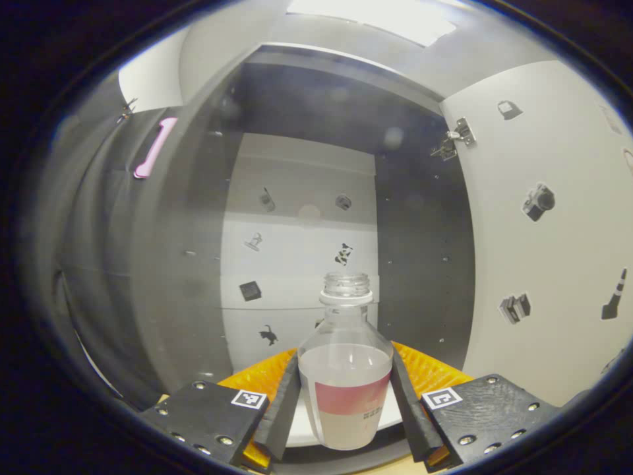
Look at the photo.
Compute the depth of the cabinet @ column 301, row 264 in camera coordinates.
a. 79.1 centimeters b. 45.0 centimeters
b.
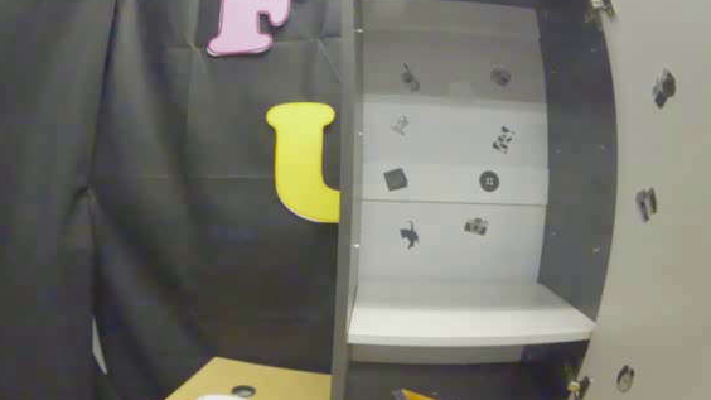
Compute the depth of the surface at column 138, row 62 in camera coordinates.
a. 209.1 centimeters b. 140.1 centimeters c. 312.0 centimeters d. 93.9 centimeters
d.
